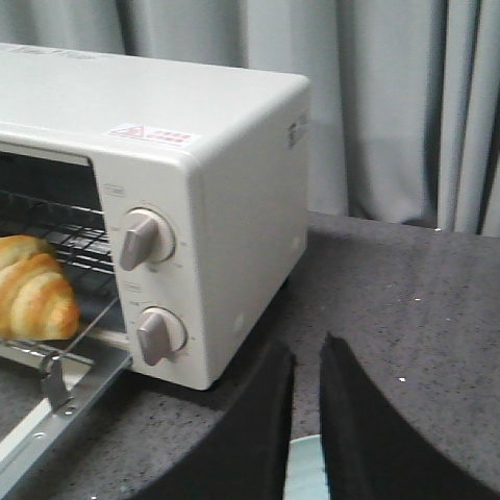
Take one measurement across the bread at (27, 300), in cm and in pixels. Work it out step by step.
Physical size ≈ 7.3 cm
Endpoints: (27, 236), (27, 339)
Size in the image = 339 - 236 = 103 px
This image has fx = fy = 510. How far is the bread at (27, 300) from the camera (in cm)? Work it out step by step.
Depth = focal length * physical size / size in the image = 510 * 7.3 / 103 = 36.1 cm
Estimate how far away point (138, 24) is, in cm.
64.1
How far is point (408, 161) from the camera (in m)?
0.629
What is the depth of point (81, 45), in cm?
64.1
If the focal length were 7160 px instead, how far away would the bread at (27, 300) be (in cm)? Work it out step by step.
Depth = focal length * physical size / size in the image = 7160 * 7.3 / 103 = 507.5 cm
